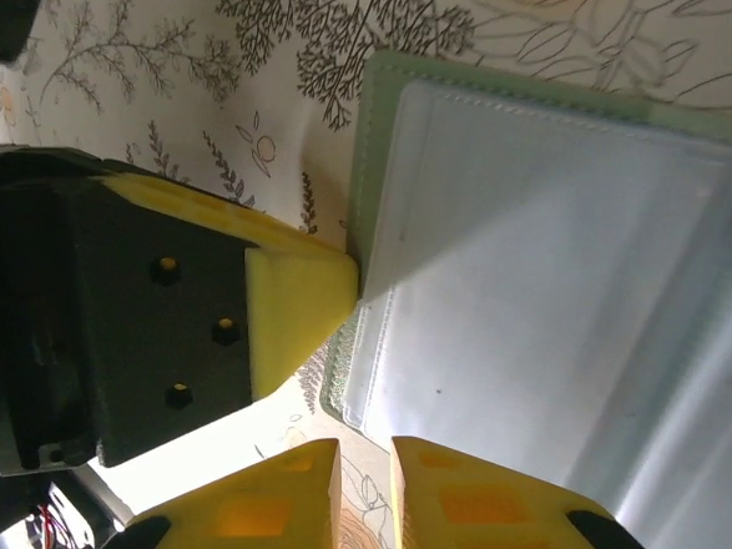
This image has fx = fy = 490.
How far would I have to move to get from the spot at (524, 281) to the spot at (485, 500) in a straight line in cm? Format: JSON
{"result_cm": 5.1}
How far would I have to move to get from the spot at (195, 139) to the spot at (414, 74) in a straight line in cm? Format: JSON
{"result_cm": 8.3}
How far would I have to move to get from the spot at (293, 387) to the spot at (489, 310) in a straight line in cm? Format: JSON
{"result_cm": 8.1}
